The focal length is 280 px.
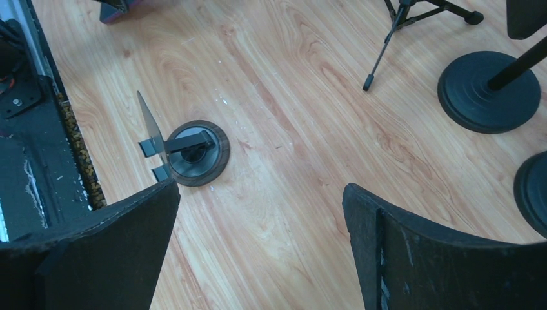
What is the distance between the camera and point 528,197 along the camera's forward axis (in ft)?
0.99

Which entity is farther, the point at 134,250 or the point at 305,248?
the point at 305,248

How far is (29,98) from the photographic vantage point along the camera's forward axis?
1.444ft

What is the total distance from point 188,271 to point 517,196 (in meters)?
0.40

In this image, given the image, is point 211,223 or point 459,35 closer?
point 211,223

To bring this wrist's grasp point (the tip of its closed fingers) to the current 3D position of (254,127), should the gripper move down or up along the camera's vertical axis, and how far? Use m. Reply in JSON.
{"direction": "up", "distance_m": 0.054}

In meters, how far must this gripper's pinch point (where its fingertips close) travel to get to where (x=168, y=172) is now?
0.21

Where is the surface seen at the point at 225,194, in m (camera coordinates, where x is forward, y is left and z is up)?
(0.361, 0.059, -0.054)

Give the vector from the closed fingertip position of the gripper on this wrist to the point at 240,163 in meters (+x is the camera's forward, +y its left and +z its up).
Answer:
(0.221, 0.034, 0.005)

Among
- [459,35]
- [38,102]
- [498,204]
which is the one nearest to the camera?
[498,204]

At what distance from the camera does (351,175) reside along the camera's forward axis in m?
0.35

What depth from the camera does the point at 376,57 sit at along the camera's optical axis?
0.39m

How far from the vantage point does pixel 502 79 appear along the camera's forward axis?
0.32 meters

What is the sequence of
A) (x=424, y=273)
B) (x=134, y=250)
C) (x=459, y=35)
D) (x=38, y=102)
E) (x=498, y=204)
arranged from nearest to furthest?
(x=424, y=273)
(x=134, y=250)
(x=498, y=204)
(x=459, y=35)
(x=38, y=102)

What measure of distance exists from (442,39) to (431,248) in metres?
0.42

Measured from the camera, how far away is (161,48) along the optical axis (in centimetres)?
44.5

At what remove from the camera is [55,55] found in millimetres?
471

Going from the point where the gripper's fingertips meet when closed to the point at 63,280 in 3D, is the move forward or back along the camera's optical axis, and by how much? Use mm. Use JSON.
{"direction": "back", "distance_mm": 82}

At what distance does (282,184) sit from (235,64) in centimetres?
19.7

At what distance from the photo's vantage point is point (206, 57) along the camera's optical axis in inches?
16.87

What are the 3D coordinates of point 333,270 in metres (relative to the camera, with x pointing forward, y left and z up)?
(0.318, -0.073, -0.135)

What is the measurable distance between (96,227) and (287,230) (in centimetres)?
27.4

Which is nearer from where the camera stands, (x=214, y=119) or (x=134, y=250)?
(x=134, y=250)

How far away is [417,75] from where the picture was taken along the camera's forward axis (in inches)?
14.79

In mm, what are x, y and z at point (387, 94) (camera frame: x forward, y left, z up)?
(373, -158, 79)

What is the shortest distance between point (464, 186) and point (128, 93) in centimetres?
48.1

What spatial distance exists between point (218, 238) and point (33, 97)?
1.255ft
